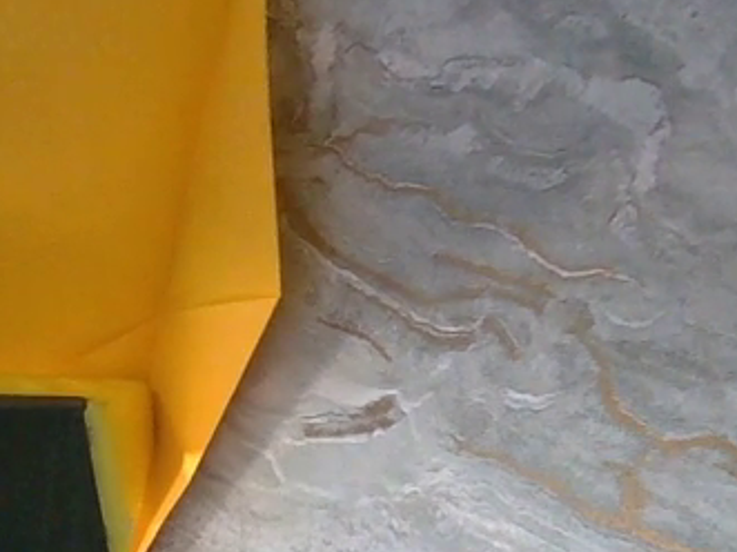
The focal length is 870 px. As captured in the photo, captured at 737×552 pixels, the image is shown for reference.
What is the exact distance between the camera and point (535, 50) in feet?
0.472

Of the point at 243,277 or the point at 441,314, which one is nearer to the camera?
the point at 441,314

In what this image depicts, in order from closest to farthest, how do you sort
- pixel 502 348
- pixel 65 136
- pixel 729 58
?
pixel 729 58 → pixel 502 348 → pixel 65 136

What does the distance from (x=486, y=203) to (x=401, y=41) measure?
35 mm

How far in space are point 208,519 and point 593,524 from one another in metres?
0.088

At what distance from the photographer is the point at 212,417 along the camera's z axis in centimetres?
17.9

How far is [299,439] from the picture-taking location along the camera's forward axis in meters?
0.174

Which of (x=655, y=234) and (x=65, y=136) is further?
(x=65, y=136)

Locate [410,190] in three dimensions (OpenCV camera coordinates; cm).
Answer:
(0.7, -1.5, 15.8)

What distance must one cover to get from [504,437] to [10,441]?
0.276 ft

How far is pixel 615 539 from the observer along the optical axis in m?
0.137

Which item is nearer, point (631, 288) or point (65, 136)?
point (631, 288)

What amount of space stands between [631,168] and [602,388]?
1.33 inches

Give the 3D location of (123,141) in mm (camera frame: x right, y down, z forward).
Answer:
(-50, -28, 175)

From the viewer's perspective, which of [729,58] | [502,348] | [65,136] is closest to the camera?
[729,58]

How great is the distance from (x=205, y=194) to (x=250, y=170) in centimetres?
1.3

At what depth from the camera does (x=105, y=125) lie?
17.2 centimetres

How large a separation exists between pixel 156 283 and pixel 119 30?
0.054 metres

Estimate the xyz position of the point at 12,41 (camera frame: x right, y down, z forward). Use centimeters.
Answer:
(-6.9, -4.6, 16.1)

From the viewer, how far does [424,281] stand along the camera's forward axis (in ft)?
0.514

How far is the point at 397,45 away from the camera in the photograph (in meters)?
0.159

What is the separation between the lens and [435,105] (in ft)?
0.508

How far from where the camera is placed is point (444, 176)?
0.154 meters
